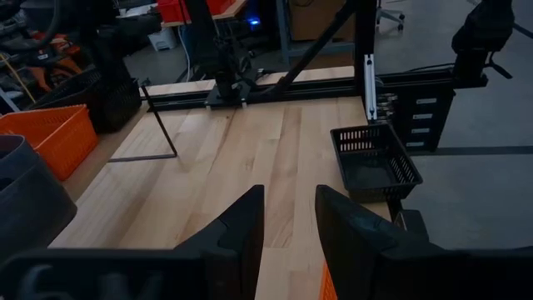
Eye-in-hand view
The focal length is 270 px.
How much approach distance remains between the fingertips and the black basket @ (381, 177)? Reply in plain English. Roughly 35.5cm.
Tell me if the orange basket @ (62, 132) is further right than the fingers. no
The black basket @ (381, 177) - right of the hand or not? yes
